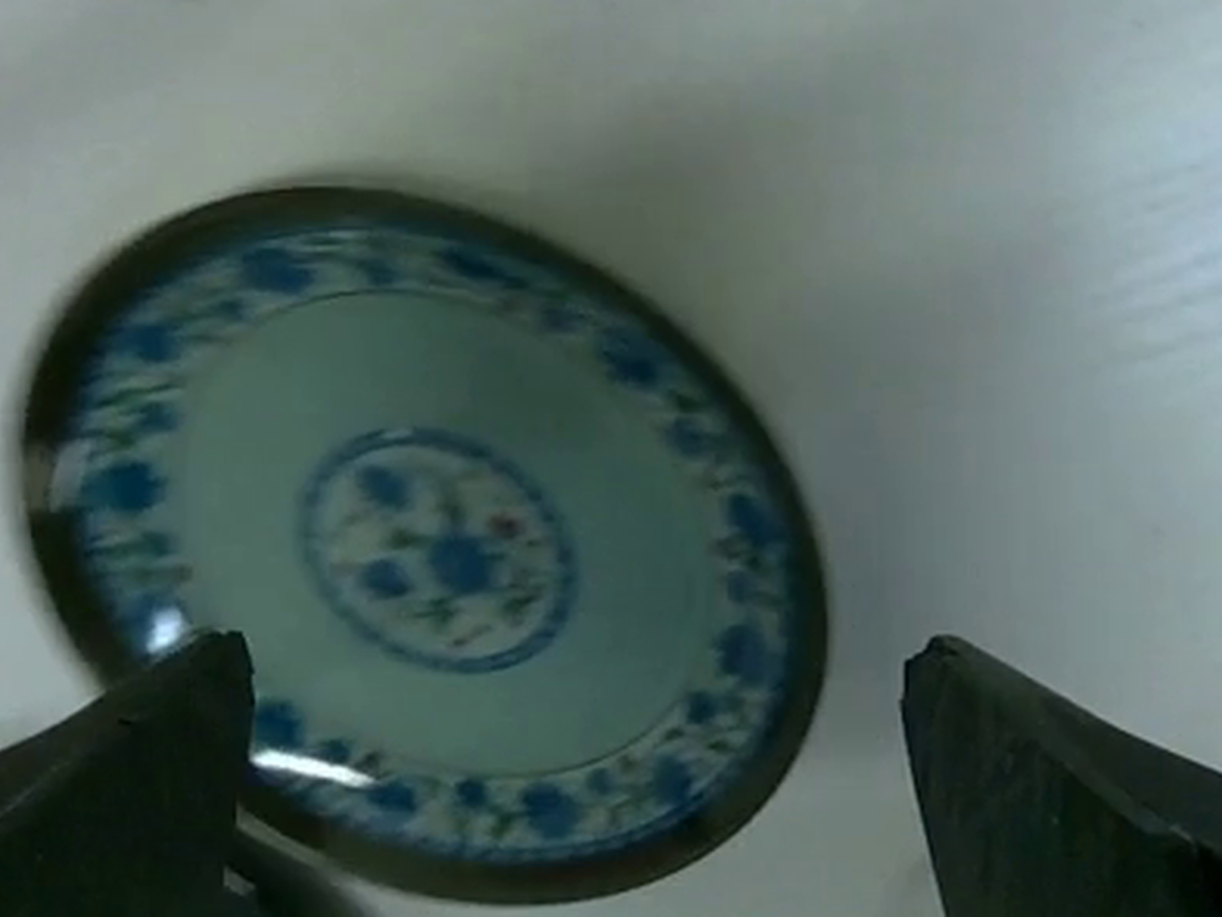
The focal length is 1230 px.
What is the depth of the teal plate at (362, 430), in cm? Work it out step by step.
Actual size ~ 14.9 cm
Opposite edges: (125, 253), (735, 825)
Apparent size = sqrt((735 - 125)**2 + (825 - 253)**2) = 836 px
Distance = focal length * actual size / apparent size = 1230 * 14.9 / 836 = 21.9 cm
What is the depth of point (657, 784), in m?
0.24
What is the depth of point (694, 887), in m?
0.26
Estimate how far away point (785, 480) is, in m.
0.20
